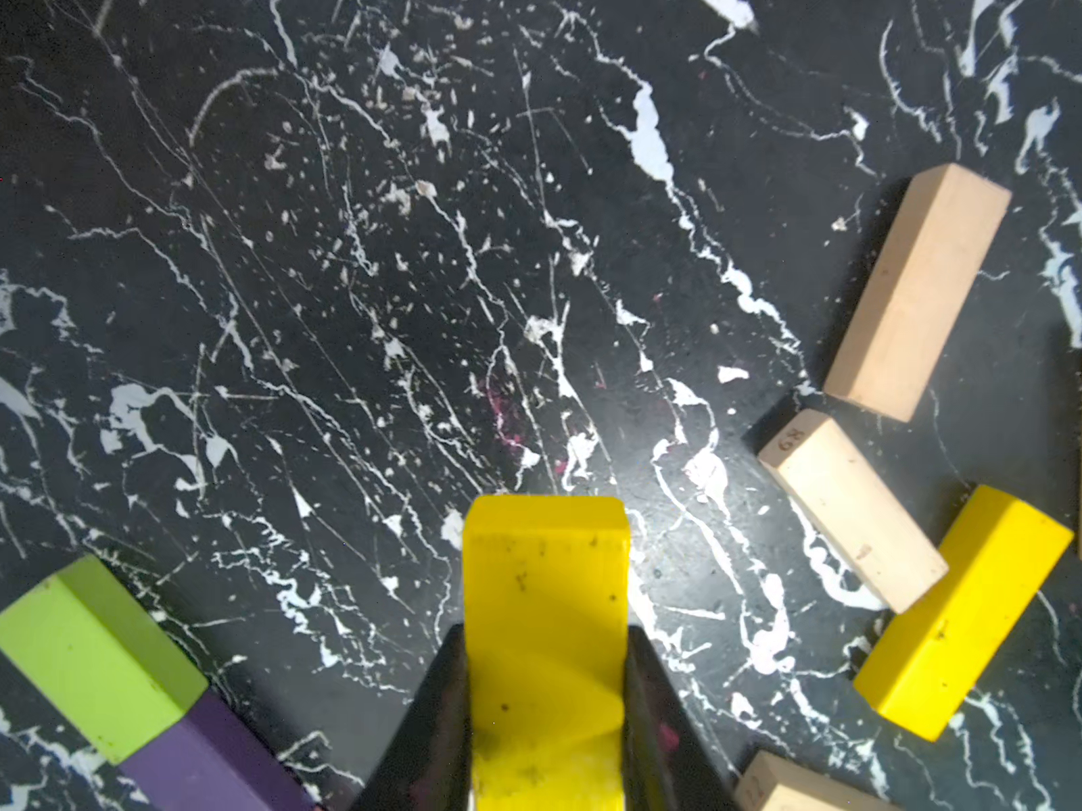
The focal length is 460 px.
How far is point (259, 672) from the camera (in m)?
0.167
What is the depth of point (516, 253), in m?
0.152
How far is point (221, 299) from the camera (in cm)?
14.8
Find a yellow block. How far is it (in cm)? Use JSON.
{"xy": [1005, 542], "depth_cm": 16.3}
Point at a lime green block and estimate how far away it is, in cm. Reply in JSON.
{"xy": [77, 632], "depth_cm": 14.6}
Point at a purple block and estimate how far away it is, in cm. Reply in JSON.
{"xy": [203, 767], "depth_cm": 15.4}
